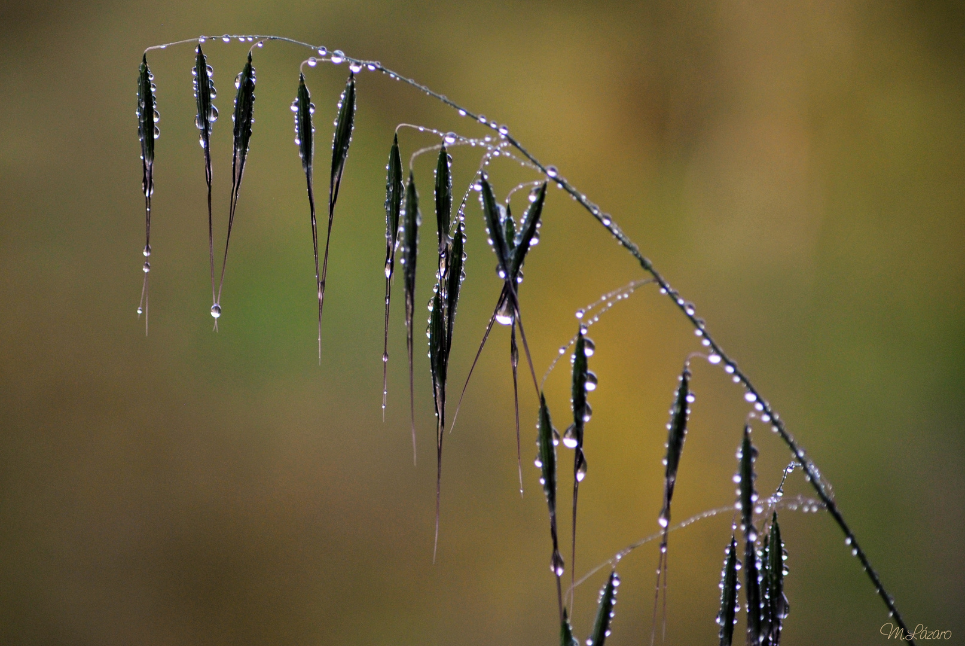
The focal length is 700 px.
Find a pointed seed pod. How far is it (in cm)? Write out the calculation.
Pixel: (410, 282)
Edge pixels: (410, 172), (414, 460)
Size in pixels = √((414 − 410)² + (460 − 172)²) = 288 px
Physical size ≈ 2.5 cm
Distance from the camera = focal length × physical size / size in pixels = 700 × 2.5 / 288 = 6.1 cm
